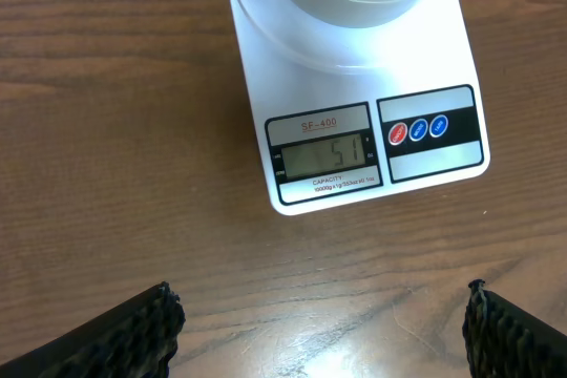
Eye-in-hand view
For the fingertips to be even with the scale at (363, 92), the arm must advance six inches.
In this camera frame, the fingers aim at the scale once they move up.
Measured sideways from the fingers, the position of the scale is one inch right.
